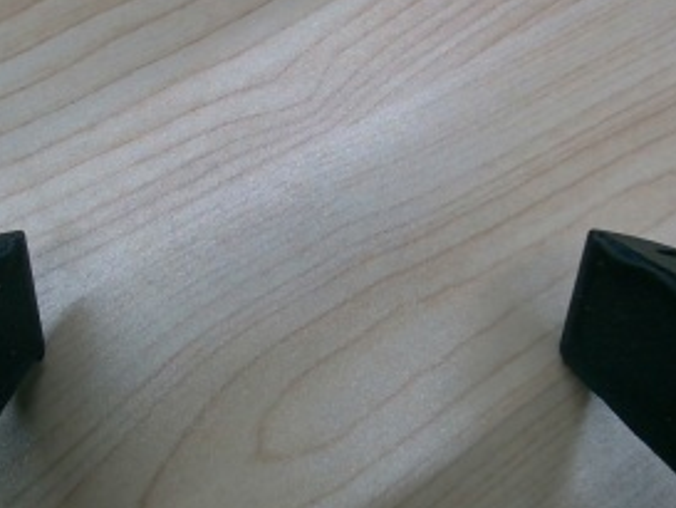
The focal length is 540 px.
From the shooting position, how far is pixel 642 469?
3.88 inches

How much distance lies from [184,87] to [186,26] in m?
0.018

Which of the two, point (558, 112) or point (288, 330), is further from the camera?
point (558, 112)

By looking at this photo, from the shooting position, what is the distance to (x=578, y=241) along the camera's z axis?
0.115 metres

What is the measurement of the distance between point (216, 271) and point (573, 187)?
77 millimetres

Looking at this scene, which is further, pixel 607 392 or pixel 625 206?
pixel 625 206

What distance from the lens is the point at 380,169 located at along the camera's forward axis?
0.116 meters

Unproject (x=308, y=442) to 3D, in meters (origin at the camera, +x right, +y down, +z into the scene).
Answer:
(-0.005, 0.033, 0.092)

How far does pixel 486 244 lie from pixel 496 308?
13 mm

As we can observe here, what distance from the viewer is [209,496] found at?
0.283ft

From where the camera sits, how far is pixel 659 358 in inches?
3.03

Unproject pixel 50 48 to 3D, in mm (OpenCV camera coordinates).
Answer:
(-66, -48, 117)

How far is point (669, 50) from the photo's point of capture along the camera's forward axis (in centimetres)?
14.0

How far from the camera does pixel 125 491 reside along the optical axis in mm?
84

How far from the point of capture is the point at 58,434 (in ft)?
0.283

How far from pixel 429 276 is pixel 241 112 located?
0.053 metres

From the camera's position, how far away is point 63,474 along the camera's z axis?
84mm

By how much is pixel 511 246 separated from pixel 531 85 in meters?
0.042

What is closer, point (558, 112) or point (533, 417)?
point (533, 417)

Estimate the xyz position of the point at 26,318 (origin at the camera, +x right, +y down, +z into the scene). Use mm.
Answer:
(-47, 10, 75)

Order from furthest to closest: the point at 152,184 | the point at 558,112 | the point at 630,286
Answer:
1. the point at 558,112
2. the point at 152,184
3. the point at 630,286

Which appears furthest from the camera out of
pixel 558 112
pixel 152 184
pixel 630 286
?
pixel 558 112
